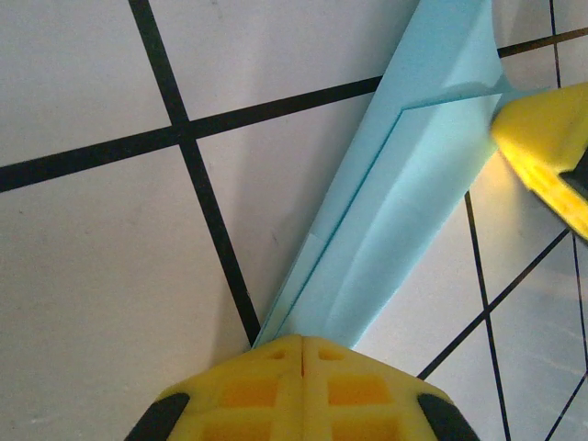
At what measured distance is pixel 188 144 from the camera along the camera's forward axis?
0.077 metres

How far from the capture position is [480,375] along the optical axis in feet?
0.498

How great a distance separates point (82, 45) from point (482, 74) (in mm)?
133

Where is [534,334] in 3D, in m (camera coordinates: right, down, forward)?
(0.122, 0.057, 0.182)

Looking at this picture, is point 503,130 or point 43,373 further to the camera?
point 503,130

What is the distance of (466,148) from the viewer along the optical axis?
132mm

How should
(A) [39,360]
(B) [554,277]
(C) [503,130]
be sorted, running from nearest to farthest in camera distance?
(A) [39,360] < (C) [503,130] < (B) [554,277]

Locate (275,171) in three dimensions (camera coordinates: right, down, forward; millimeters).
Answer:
(-4, -13, 90)

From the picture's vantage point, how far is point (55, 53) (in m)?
0.063

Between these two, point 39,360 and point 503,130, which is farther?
point 503,130

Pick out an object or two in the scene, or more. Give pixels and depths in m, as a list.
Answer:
- paper (404, 211): 0.113 m

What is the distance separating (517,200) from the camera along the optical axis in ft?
0.540

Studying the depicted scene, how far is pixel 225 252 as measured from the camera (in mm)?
83

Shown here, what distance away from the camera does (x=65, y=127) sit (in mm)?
65

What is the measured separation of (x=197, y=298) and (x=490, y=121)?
0.129 meters

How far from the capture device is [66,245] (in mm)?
65

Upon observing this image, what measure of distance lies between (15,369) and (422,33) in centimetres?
13.5

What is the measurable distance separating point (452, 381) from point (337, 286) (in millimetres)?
78
